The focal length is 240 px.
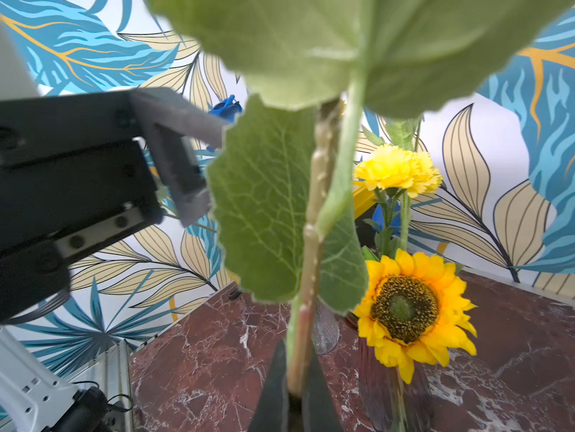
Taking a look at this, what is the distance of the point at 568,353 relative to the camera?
1.212 feet

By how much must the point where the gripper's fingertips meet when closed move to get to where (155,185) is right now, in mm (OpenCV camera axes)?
(-78, -66, 44)

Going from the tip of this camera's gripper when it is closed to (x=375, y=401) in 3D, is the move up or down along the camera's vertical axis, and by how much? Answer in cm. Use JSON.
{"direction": "down", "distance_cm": 18.5}

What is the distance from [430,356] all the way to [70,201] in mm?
246

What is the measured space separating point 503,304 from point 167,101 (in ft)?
2.06

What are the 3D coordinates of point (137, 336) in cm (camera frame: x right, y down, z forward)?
(-45.4, 34.1, 75.1)

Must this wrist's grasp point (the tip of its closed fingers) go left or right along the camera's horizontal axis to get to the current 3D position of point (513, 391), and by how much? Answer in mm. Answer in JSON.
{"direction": "right", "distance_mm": 332}

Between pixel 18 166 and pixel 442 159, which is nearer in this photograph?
pixel 18 166

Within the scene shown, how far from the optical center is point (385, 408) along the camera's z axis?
12.81 inches

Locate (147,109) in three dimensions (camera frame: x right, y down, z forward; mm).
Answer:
(-65, -46, 113)

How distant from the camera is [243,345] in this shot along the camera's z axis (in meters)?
0.58

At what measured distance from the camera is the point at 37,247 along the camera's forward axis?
0.321 ft

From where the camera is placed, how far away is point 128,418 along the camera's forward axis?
51.0 cm

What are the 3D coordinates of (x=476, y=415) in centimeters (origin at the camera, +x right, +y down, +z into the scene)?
(27.2, 26.7, 34.5)

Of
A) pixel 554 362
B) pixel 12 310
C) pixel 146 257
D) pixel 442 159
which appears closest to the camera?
pixel 12 310

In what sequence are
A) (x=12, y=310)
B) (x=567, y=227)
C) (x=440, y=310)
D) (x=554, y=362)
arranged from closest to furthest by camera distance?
(x=12, y=310) → (x=440, y=310) → (x=554, y=362) → (x=567, y=227)

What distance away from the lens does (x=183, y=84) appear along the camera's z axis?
694 mm

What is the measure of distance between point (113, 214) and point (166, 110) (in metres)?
0.06

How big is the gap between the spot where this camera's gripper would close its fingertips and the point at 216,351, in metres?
0.58

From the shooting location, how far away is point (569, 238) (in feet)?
1.38

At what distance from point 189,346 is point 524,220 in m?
0.79

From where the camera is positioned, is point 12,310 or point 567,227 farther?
point 567,227

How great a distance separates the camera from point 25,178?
0.321ft

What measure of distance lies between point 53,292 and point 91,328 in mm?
772

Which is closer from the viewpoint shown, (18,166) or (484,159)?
(18,166)

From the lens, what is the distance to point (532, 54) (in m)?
0.36

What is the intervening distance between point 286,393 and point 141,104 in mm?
126
